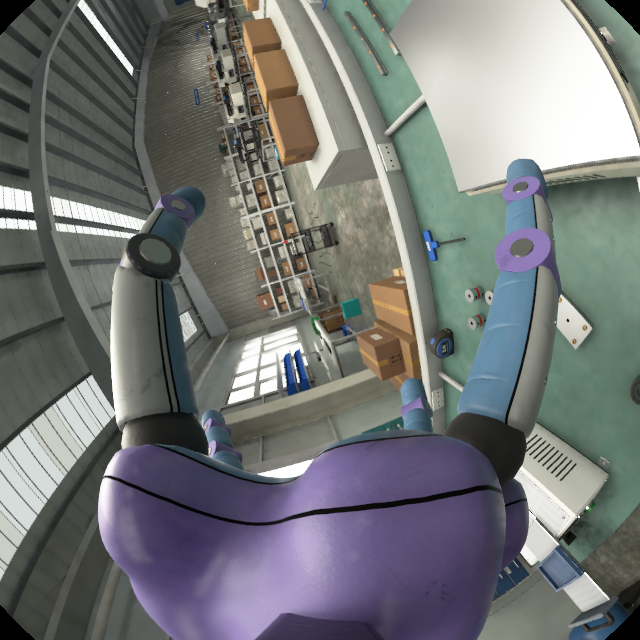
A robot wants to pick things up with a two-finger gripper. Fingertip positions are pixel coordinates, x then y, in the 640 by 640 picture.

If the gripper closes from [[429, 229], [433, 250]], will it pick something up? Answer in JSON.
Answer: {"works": false, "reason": "finger_hits_object"}

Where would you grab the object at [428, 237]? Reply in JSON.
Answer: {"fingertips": [[438, 233], [440, 255]]}

